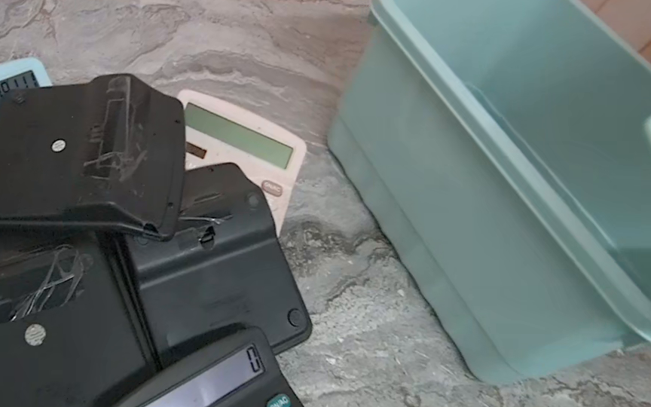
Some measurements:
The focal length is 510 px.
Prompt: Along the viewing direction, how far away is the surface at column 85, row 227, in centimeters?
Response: 29.2 centimeters.

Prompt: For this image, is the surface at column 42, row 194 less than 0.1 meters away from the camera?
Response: No.

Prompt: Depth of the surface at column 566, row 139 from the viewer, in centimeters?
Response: 53.2 centimeters.

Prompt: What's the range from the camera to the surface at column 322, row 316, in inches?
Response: 15.5 inches.

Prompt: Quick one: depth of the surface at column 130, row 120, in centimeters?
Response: 32.2 centimeters.

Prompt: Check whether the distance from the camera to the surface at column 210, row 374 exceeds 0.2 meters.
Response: Yes.

